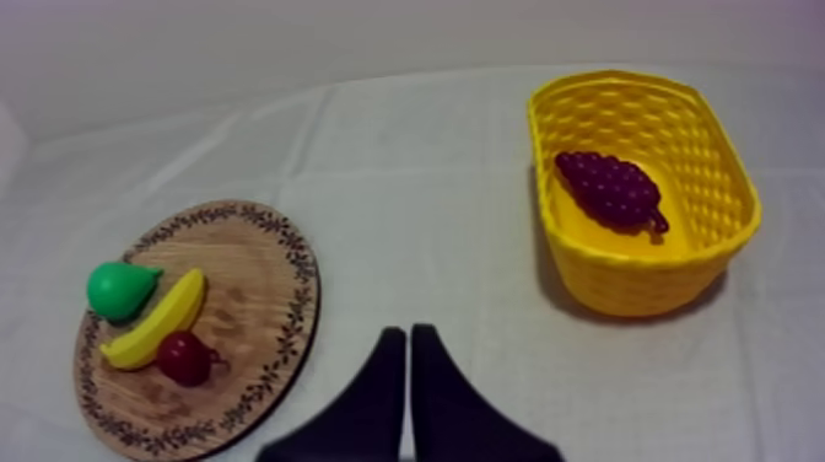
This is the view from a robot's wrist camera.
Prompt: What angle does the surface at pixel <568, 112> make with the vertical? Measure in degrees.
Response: 9

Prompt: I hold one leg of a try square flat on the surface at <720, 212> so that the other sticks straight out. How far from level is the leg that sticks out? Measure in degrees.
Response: 11

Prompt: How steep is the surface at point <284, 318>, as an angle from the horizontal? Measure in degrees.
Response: 7

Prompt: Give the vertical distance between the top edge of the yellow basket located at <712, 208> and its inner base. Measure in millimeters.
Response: 101

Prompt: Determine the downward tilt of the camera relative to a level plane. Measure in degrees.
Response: 50

